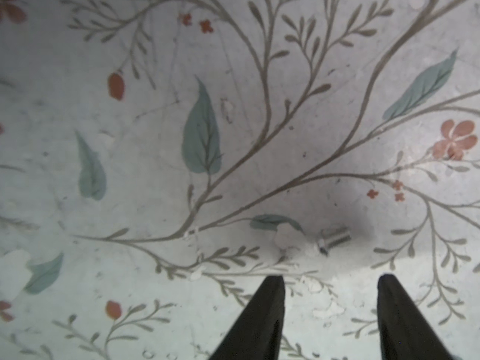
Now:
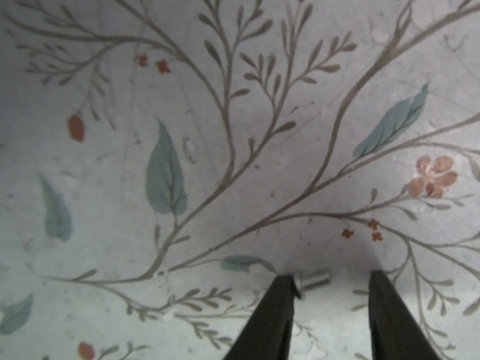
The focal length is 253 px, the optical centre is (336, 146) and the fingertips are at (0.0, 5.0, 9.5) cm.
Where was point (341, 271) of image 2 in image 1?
[363, 230]
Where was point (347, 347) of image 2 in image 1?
[365, 303]
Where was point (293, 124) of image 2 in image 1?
[328, 86]
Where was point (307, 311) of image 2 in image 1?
[329, 269]
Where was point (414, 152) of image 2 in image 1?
[439, 115]
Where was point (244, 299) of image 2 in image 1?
[270, 258]
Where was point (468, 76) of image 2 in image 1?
out of view
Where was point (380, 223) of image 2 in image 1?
[403, 184]
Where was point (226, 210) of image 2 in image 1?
[259, 170]
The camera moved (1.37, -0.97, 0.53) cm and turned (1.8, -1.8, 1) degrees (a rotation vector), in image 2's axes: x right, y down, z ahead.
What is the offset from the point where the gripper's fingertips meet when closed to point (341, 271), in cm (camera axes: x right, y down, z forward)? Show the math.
In image 1: (363, 230)
Lens distortion: small
Corrected for the turn = (363, 230) rotated by (-1.8, 1.8, -1) degrees = (373, 239)
Parallax in x = 373 − 341 = 32 px
Pixels from centre = 373 − 336 = 37 px
Depth = (focal length × move right − pixels from centre × move ahead) / parallax = (253 × 1.37 − 37 × 0.53) / 32 = (346.61 − 19.61) / 32 = 327 / 32 = 10.2 cm
Right of the camera ≈ 0.2 cm
Down from the camera ≈ 4.7 cm
Offset = (right, down, depth) − fingertips = (0.2, 4.7, 10.2) − (0.0, 5.0, 9.5) = (0.2, -0.3, 0.7) cm
Is that point where the fingertips would close? maybe
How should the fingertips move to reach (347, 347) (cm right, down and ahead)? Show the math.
In image 1: (365, 303)
Lens distortion: small
Corrected for the turn = (365, 303) rotated by (-1.8, 1.8, -1) degrees = (377, 314)
Parallax in y = 314 − 347 = -33 px
Pixels from centre = 314 − 146 = 168 px
Depth = (focal length × move down − pixels from centre × move ahead) / parallax = (253 × (-0.97) − 168 × 0.53) / (-33) = (-245.41 − 89.04) / (-33) = -334.45 / (-33) = 10.1 cm
Right of the camera ≈ 0.5 cm
Down from the camera ≈ 7.5 cm
Offset = (right, down, depth) − fingertips = (0.5, 7.5, 10.1) − (0.0, 5.0, 9.5) = (0.5, 2.5, 0.6) cm
Is that point where the fingertips would close? no
